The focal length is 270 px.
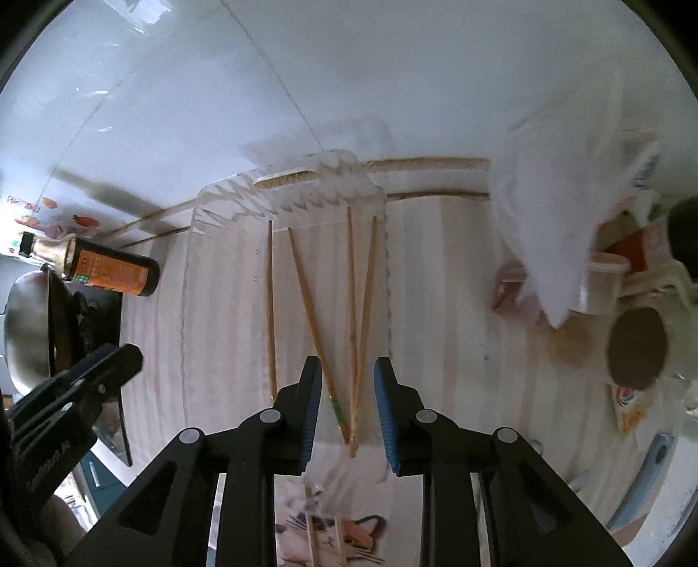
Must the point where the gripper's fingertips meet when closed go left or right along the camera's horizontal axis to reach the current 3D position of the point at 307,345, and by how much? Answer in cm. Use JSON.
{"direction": "left", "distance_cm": 4.3}

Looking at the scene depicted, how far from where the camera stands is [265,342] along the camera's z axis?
11.16 inches

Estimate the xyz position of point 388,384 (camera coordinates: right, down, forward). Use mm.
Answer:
(15, 34, 98)

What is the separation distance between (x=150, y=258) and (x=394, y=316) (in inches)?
14.98

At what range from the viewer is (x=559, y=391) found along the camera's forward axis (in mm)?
197

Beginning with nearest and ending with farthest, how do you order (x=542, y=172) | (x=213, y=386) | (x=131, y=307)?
1. (x=542, y=172)
2. (x=213, y=386)
3. (x=131, y=307)

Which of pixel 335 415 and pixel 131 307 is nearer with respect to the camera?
pixel 335 415

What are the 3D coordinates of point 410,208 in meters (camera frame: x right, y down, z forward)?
(0.064, -0.090, 0.261)

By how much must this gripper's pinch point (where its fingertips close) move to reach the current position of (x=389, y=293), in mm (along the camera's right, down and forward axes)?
(39, -39, 127)

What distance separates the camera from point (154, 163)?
0.20 meters

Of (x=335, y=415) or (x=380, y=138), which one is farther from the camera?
(x=335, y=415)

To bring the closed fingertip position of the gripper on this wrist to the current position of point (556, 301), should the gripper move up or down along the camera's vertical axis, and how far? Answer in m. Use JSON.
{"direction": "up", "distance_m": 0.033}

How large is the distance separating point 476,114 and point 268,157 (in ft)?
0.61

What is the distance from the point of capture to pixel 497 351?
223mm

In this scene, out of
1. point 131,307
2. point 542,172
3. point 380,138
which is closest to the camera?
point 542,172

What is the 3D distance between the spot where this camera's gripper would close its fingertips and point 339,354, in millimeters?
134

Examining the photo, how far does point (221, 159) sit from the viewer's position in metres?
0.22

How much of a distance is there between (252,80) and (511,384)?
329mm

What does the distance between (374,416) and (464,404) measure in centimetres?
8.9

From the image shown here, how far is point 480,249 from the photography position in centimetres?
23.8

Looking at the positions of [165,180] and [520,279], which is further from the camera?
[165,180]

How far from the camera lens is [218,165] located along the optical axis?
0.22 m

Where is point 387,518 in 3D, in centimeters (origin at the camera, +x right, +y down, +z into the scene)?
(4.3, 24.8, 22.1)

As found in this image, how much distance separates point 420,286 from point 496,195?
0.11m

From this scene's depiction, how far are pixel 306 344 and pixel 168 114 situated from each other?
0.25m

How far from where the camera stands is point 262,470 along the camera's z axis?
0.182 ft

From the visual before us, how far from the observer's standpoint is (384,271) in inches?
10.25
